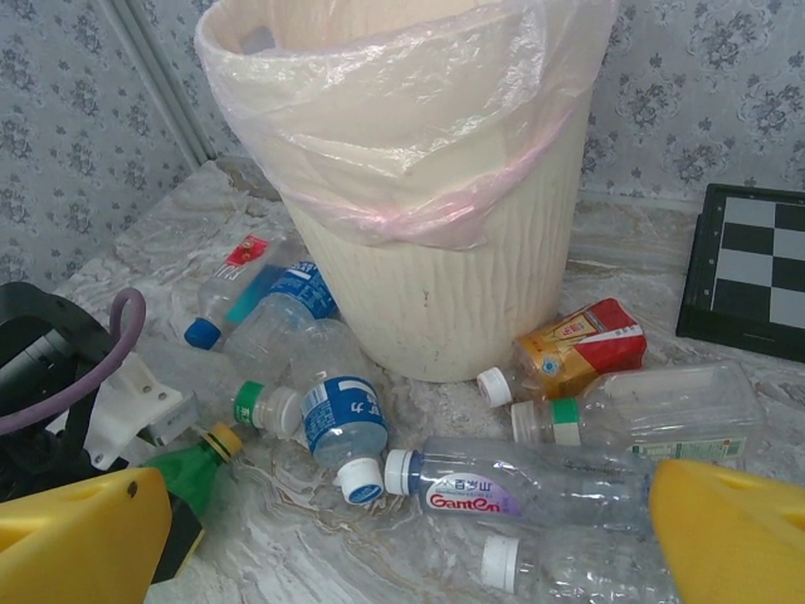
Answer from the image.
**Question:** Quick one: tapping the blue-labelled bottle near (345, 427) to move it nearer the green bottle near (189, 471). right or left side, as seen in the image?
**Answer:** right

**Question:** After a horizontal flip of the picture, which one should I tell a viewer is the leftmost, the green bottle near (189, 471) or the blue-labelled bottle near (345, 427)?
**Answer:** the blue-labelled bottle

